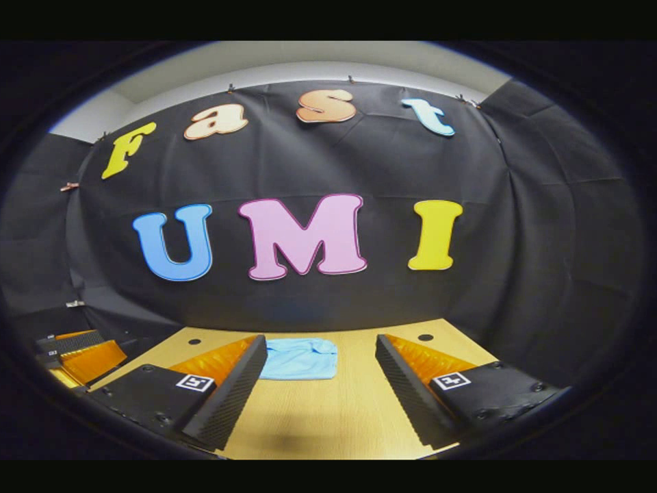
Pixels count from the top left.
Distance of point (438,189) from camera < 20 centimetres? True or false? False.
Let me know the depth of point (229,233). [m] Roughly 0.554 metres.
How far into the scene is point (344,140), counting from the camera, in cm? 52.5 centimetres, roughly.
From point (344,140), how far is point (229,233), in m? About 0.424 metres, straight-line.
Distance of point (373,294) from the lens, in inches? It's 24.3 inches away.
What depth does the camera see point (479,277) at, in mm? Its depth is about 657 millimetres.
